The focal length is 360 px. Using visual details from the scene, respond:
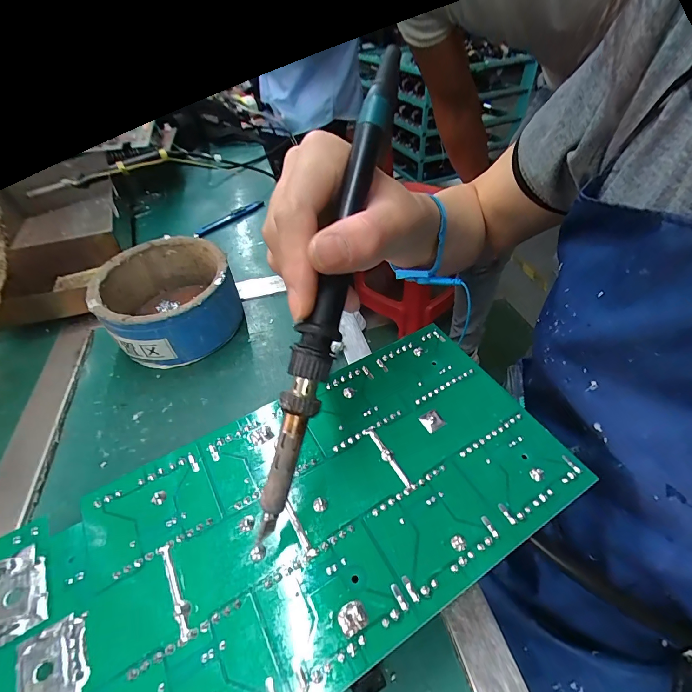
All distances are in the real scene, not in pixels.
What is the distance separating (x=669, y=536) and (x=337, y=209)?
0.791 ft

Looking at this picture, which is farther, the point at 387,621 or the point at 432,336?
the point at 432,336

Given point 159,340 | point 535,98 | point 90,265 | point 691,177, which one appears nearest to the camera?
point 691,177

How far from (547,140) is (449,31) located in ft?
1.492

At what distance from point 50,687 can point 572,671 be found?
12.11 inches

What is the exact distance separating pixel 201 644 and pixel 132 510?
0.074 metres

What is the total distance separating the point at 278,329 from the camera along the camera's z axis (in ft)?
1.213

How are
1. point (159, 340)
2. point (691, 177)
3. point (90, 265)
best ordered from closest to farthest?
point (691, 177)
point (159, 340)
point (90, 265)

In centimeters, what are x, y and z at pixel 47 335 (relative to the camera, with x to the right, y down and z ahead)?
(-30.4, -1.1, 37.0)

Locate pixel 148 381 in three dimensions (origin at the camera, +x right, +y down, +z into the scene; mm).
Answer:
(-180, 32, 331)

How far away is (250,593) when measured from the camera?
16.7 cm

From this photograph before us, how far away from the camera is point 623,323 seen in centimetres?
19.6

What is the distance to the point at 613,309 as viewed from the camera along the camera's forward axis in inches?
8.09

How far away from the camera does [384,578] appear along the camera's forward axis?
0.556 ft

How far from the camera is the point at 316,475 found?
20.2 cm

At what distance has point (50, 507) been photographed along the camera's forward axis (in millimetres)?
249

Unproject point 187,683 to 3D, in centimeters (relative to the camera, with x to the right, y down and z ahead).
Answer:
(-6.5, 13.7, 14.8)

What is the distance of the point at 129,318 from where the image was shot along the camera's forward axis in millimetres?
297

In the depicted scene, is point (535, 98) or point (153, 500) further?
point (535, 98)

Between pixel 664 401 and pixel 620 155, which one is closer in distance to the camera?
pixel 664 401

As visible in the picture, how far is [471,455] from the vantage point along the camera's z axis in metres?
0.208

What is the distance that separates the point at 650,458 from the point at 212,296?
32.3 cm

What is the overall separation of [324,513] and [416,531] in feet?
0.156
